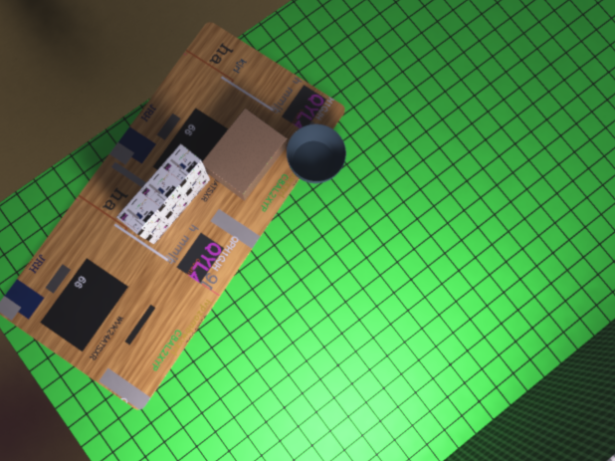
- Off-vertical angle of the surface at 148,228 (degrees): 1°
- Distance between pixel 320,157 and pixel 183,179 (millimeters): 271 mm
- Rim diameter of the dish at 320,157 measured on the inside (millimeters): 106 mm
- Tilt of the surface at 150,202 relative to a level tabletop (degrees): 0°
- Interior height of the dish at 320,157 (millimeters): 42 mm
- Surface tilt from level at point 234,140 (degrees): 0°
